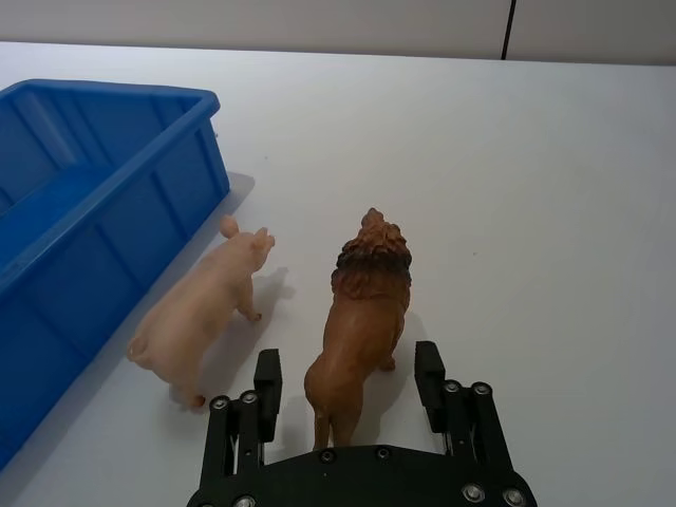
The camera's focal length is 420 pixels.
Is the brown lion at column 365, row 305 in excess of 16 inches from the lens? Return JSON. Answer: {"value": false}
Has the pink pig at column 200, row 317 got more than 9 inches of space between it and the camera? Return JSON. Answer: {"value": false}
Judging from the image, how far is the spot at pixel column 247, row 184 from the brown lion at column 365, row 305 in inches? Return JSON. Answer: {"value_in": 7.4}
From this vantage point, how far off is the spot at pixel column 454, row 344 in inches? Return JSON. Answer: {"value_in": 8.2}
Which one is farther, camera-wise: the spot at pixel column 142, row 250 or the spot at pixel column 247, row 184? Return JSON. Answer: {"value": "spot at pixel column 247, row 184"}
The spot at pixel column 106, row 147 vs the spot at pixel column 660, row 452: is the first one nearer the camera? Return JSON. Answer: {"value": false}
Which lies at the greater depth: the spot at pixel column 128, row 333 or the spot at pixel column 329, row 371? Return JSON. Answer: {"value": "spot at pixel column 128, row 333"}
